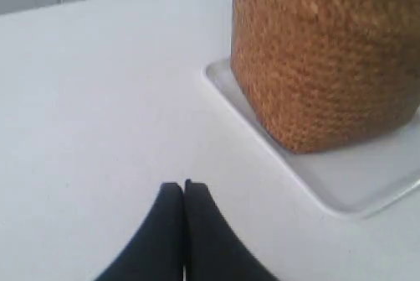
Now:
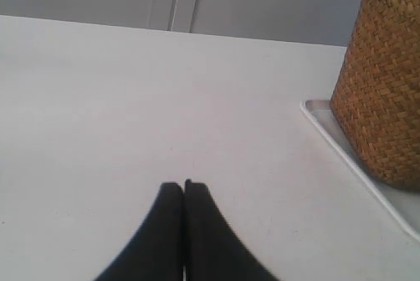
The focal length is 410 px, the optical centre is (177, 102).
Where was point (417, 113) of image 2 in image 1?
[310, 94]
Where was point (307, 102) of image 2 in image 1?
[207, 69]
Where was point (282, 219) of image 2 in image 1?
hidden
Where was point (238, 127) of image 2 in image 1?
[142, 131]
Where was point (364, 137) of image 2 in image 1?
[266, 114]
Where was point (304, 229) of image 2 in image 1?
hidden
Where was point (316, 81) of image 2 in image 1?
[215, 29]
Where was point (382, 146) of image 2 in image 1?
[284, 122]
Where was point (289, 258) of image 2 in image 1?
out of view
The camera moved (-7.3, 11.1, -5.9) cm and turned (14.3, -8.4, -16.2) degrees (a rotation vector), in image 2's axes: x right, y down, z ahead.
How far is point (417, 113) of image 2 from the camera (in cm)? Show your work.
In image 1: (310, 94)
Lens distortion: small
Without the rotation = (310, 94) rotated by (-14.3, 8.4, 16.2) degrees = (368, 251)
Shift in y = 251 - 113 = 138 px
Pixels from centre = 251 - 102 = 149 px
Depth = (focal length * move down - pixels from centre * move ahead) / shift = (410 * 11.1 - 149 * (-5.9)) / 138 = (4551 - (-879.1)) / 138 = 5430.1 / 138 = 39.3 cm
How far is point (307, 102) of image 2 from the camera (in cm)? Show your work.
In image 1: (207, 69)
Lens distortion: small
Without the rotation = (207, 69) rotated by (-14.3, 8.4, 16.2) degrees = (262, 190)
Shift in y = 190 - 102 = 88 px
Pixels from centre = 190 - 102 = 88 px
Depth = (focal length * move down - pixels from centre * move ahead) / shift = (410 * 11.1 - 88 * (-5.9)) / 88 = (4551 - (-519.2)) / 88 = 5070.2 / 88 = 57.6 cm
